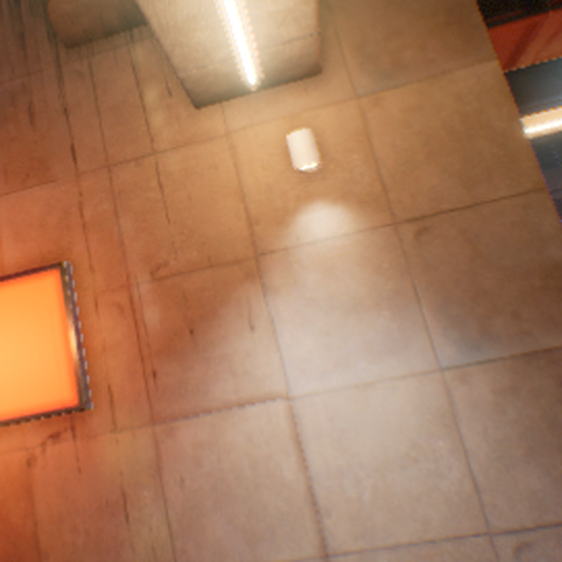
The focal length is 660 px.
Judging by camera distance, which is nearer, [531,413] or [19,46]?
[531,413]

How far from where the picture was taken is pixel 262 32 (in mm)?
6277

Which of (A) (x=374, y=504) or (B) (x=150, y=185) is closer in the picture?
(A) (x=374, y=504)

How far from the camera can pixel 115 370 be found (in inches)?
292

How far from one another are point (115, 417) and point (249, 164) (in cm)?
320

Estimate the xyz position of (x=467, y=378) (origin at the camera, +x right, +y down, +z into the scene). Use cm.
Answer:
(173, 89, 717)

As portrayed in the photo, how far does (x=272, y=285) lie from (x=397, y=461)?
2078mm

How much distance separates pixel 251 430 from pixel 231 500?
73 centimetres

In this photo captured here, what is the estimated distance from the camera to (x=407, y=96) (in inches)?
296

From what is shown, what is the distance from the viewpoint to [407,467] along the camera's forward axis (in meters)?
7.11

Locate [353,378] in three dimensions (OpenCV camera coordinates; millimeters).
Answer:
(665, 939, 7236)

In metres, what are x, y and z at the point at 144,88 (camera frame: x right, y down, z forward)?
(-1.68, -2.38, 7.77)

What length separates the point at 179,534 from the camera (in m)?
7.17

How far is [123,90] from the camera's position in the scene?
25.6 feet

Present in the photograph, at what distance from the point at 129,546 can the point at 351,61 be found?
19.1ft

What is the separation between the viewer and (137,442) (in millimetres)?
7304

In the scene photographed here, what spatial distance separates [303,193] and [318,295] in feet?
3.69

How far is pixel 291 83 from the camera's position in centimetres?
764

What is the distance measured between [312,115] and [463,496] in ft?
13.5

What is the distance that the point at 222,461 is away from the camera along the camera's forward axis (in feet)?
23.7
